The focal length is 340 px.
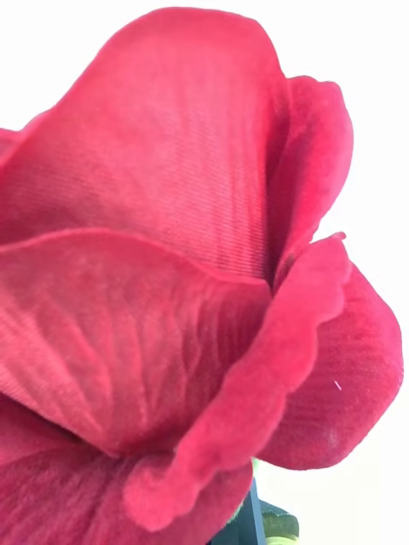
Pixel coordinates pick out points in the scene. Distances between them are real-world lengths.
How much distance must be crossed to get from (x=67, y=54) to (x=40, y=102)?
0.03 m

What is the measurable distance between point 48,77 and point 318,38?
127mm

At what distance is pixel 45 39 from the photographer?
164 mm

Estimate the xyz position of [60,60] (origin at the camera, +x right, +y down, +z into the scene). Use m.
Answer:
(-0.069, -0.105, 0.163)

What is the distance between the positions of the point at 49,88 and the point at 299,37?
0.12m

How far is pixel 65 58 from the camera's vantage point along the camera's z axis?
162 millimetres

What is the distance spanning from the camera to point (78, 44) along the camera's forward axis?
0.16 m

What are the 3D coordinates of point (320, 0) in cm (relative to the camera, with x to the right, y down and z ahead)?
(4.8, -10.8, 13.1)

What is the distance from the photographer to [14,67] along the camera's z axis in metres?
0.17

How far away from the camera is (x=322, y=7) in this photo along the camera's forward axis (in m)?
0.13

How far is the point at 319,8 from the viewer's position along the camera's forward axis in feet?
0.43

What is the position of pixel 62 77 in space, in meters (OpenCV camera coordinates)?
(-0.068, -0.097, 0.164)

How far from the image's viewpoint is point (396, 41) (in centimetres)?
12.6

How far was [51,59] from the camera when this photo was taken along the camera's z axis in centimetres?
16.4

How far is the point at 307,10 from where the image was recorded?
0.13 meters
